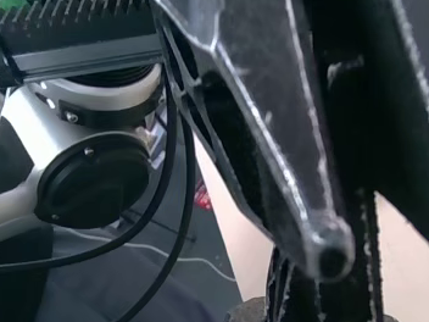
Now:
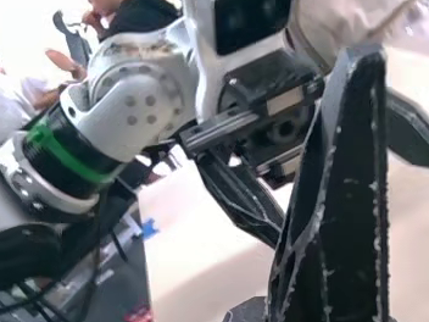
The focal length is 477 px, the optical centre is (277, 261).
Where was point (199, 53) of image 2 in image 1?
out of view
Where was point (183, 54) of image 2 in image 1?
out of view
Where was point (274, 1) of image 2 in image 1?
out of view
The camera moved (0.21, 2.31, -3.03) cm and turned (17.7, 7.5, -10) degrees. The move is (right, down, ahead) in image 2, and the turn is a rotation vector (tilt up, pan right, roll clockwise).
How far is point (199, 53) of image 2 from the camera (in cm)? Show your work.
Same point in image 1: out of view, so can't triangulate
Depth by eye ≈ 23.1 cm
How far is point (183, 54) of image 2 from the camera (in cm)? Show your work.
Same point in image 1: out of view, so can't triangulate
Depth by eye ≈ 27.1 cm
